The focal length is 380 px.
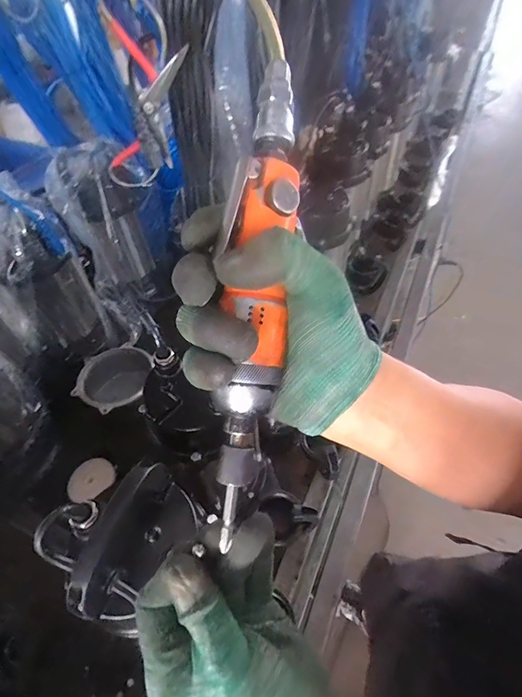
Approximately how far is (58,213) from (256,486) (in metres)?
0.668

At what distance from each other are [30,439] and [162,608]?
0.544 metres

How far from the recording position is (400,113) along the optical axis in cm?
96.8

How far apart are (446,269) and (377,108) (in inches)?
27.16

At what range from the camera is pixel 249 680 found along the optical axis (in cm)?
19.8

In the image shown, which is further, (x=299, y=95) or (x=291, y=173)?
(x=299, y=95)

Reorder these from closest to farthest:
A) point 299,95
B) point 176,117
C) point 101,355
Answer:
point 176,117 < point 101,355 < point 299,95

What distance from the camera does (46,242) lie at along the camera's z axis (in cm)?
63.8

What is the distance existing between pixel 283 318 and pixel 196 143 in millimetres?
479

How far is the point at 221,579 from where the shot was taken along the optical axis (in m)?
0.234

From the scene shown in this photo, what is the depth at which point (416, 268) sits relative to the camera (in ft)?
4.623

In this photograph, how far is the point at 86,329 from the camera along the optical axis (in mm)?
806

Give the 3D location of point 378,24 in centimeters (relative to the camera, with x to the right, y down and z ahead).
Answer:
(45.8, -125.2, 145.6)

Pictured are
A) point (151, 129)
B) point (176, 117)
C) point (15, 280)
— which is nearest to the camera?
point (151, 129)

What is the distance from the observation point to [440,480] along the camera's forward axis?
0.293m

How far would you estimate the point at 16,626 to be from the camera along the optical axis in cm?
60.8

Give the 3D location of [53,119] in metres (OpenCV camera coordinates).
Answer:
(-0.397, -0.437, 0.723)

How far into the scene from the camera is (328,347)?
202mm

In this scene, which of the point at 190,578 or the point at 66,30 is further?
the point at 66,30

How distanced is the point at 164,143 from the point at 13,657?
794mm

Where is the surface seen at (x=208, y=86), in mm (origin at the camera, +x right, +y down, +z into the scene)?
(-72, -364, 524)

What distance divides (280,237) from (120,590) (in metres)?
0.287

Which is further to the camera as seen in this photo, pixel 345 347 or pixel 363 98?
pixel 363 98
